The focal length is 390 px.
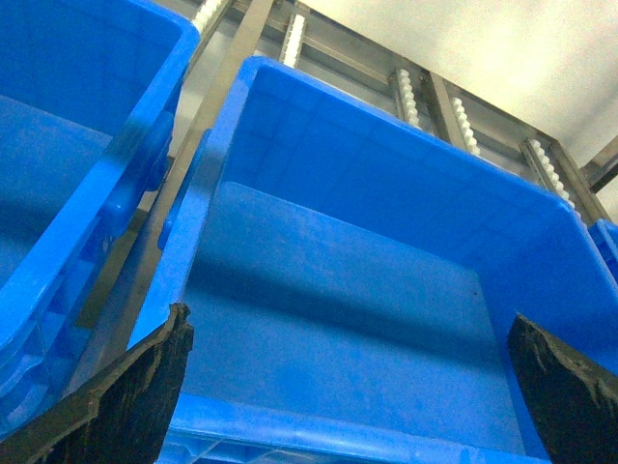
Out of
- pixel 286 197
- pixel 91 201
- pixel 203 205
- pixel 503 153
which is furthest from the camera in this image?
pixel 503 153

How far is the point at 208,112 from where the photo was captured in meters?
0.51

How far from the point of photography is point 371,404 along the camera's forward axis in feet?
1.27

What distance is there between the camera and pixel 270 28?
88.0cm

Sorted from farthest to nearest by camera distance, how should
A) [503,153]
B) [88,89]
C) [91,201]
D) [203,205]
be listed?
1. [503,153]
2. [88,89]
3. [203,205]
4. [91,201]

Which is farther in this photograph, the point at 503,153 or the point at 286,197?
the point at 503,153

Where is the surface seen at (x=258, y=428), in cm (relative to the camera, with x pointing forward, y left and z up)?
(16.9, 2.4, -8.2)

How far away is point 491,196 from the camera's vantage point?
47.4 cm

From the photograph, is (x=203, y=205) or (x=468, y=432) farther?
(x=468, y=432)

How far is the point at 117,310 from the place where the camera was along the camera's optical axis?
31.9 cm

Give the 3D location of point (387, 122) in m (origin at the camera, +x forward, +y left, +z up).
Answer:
(0.403, -0.076, 0.124)

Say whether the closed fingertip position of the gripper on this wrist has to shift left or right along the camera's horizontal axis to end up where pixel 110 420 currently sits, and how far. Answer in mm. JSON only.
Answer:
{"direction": "left", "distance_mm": 44}

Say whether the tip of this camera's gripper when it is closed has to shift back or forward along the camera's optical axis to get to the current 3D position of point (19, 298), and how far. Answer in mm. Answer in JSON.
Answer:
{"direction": "forward", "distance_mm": 59}

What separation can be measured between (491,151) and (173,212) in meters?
0.98

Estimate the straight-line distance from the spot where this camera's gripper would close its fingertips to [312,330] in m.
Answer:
0.32

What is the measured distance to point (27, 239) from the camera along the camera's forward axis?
335mm

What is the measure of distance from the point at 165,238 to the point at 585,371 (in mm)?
224

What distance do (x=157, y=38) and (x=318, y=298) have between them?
0.977 ft

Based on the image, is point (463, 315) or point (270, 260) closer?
point (270, 260)

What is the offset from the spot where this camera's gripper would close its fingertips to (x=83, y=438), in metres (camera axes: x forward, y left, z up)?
(-0.040, 0.046, -0.009)

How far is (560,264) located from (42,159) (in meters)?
0.58

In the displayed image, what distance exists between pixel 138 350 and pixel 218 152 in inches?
8.05

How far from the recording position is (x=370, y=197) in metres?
0.48

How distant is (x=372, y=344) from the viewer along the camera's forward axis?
0.43 metres

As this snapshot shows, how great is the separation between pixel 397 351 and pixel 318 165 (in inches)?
9.06

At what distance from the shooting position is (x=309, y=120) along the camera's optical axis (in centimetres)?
40.2

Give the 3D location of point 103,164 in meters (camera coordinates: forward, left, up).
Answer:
(0.220, 0.120, 0.044)
